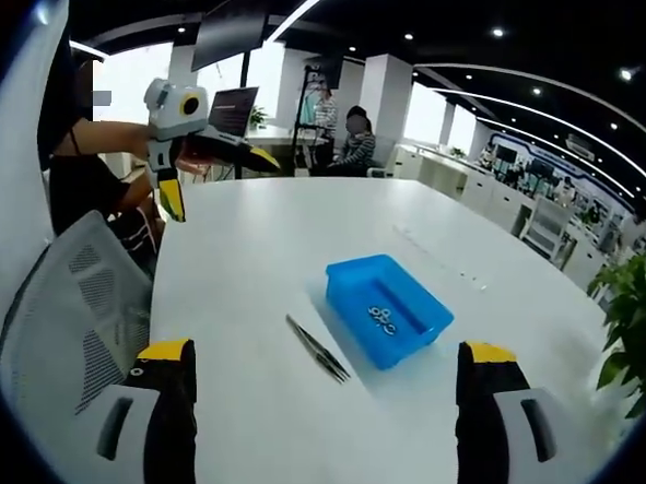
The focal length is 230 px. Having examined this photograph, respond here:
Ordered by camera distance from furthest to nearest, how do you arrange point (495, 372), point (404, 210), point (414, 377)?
point (404, 210), point (414, 377), point (495, 372)

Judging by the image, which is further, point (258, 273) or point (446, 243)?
point (446, 243)

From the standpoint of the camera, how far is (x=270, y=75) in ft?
11.382

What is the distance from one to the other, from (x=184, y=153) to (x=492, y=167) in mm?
5776

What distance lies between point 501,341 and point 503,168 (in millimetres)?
5478

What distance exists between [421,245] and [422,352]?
1.081 ft

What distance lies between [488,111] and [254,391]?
288.58 inches

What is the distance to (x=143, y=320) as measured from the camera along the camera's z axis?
0.260 metres

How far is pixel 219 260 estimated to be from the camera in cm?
39.2

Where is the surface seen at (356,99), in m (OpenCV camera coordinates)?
(0.706, -3.038, 4.235)

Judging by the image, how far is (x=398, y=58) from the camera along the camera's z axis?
319.5cm

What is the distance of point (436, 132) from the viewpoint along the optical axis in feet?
16.718

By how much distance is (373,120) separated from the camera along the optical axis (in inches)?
152.59

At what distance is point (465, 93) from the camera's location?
3.893m

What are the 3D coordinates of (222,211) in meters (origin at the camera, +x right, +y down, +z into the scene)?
(-0.263, -0.080, 0.561)

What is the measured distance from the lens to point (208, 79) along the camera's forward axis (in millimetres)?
3008

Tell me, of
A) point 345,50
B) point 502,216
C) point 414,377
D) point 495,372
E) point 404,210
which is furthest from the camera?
point 345,50

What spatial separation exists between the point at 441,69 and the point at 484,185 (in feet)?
10.684

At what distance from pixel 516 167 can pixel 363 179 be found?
5.040 meters

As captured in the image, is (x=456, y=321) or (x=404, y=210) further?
(x=404, y=210)

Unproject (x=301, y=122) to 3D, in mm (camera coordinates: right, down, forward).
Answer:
(-201, -1067, 1873)

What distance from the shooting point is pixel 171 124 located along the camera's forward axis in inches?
7.93
